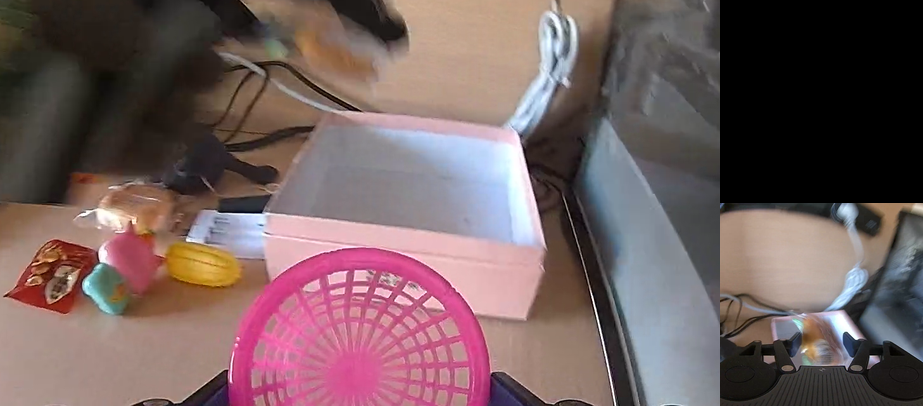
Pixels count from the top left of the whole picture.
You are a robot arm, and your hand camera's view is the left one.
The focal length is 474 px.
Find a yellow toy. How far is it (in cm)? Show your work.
Position in the image: (204, 264)
Edge pixels: (199, 286), (206, 244)
Size in the image = √((206 - 199)² + (286 - 244)²) = 43 px
Real size ≈ 3.2 cm
Distance = focal length × real size / size in the image = 474 × 3.2 / 43 = 35.3 cm
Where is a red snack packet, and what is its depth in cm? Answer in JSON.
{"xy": [52, 273], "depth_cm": 33.4}
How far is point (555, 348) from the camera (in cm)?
31.6
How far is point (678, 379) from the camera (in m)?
0.191
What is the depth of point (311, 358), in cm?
11.9
